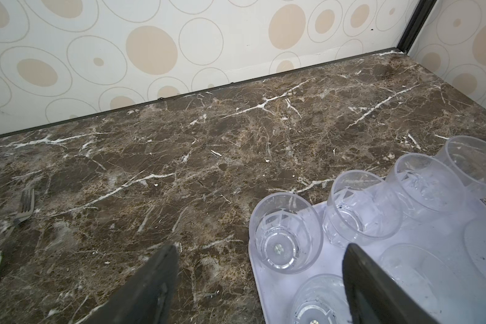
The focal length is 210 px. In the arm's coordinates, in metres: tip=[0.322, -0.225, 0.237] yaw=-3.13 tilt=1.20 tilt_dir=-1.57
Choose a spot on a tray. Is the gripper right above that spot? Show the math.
Tray: pixel (278, 286)
Spot straight below the gripper: (255, 311)
Error right in the picture ≈ 0.030 m
Error up in the picture ≈ 0.024 m
Picture right, in the arm's axes = (cos(yaw), sin(yaw)) = (cos(-3.13), sin(-3.13)) = (-1.000, -0.012)
Picture up, in the arm's axes = (-sin(yaw), cos(yaw)) = (0.012, -1.000)
Move = error right × picture right + error up × picture up = 0.030 × (-1.000, -0.012) + 0.024 × (0.012, -1.000) = (-0.030, -0.024) m
Goal = tip + move = (0.322, -0.225) + (-0.030, -0.024) = (0.292, -0.249) m
Distance to move = √((-0.030)² + (-0.024)²) = 0.038 m
Lined up (within 0.02 m)? 0.038 ≥ 0.02, so no
